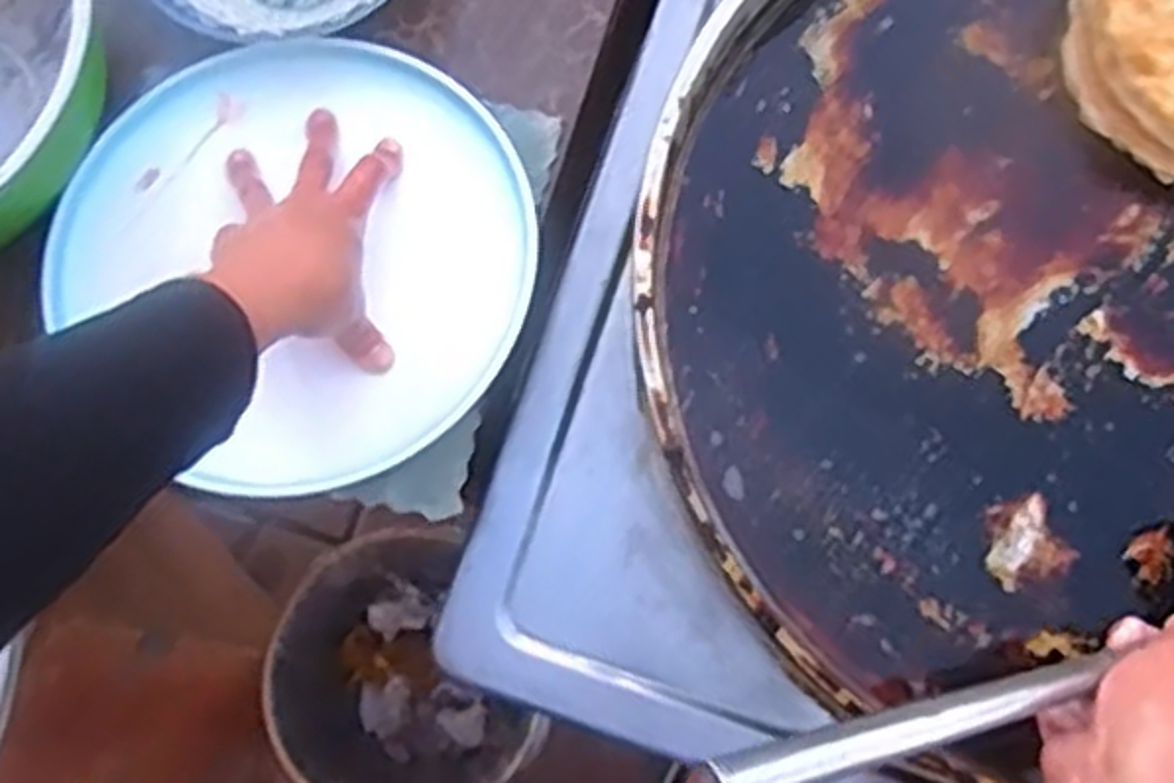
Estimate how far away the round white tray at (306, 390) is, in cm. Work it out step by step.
Edges: (40, 267), (536, 267)
True span ≈ 27.3 cm
Apparent span = 536 - 40 = 496 px
Focal length ≈ 1190 px
Depth = focal length * true span / apparent span = 1190 * 27.3 / 496 = 65.5 cm
